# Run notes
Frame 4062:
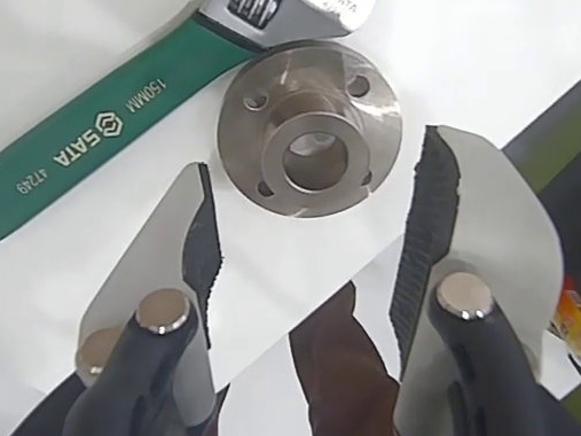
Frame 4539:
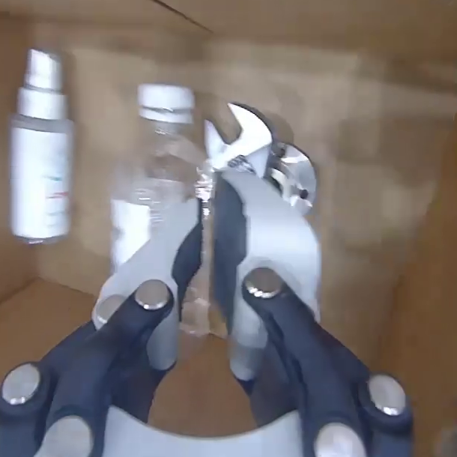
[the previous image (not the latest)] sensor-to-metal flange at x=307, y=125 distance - 15 cm
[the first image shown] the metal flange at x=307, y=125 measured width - 5 cm
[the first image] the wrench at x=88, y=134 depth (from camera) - 16 cm
